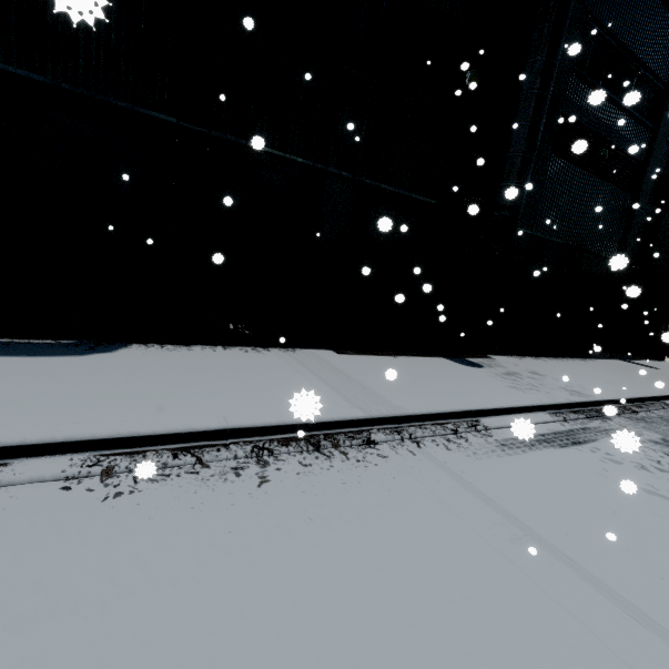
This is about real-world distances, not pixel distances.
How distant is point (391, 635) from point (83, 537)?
2.69 meters

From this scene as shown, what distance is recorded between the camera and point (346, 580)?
310cm

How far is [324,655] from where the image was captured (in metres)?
2.48

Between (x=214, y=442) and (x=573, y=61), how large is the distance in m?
16.9

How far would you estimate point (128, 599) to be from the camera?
2.61 metres

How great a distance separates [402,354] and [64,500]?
31.4 feet

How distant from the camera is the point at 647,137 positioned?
640 inches

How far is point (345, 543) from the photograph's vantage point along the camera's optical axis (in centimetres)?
352

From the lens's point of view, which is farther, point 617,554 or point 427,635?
point 617,554

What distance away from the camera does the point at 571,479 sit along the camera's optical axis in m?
5.63

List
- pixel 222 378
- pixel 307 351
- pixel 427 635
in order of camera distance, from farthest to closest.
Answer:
pixel 307 351 → pixel 222 378 → pixel 427 635

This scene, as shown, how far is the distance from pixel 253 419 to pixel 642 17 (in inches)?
834

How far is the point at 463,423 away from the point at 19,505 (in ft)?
21.7

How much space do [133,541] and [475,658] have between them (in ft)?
9.52

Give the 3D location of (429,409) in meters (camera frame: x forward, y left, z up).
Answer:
(6.80, -1.81, -1.44)

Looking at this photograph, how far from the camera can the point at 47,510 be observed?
3.28 metres

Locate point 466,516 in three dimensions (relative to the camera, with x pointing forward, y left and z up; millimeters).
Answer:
(4261, -1569, -2172)

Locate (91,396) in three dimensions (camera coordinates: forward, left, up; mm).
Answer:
(5104, 3535, -904)

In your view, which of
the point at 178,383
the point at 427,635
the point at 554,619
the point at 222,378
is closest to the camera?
the point at 427,635

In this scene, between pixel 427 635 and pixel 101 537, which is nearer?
pixel 427 635

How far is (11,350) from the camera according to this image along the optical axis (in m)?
6.40

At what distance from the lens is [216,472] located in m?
4.29
